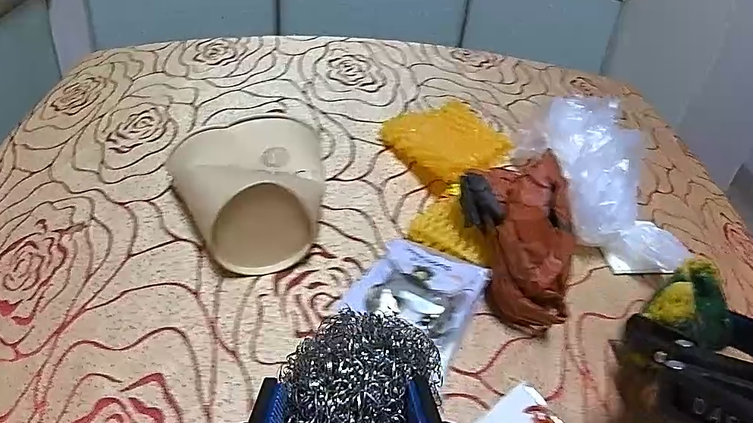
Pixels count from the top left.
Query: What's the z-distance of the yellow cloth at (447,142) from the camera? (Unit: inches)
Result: approximately 11.0 inches
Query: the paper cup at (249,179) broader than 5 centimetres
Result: yes
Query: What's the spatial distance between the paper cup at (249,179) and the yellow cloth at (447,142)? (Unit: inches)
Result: approximately 5.5 inches
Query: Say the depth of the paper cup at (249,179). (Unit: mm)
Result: approximately 203 millimetres
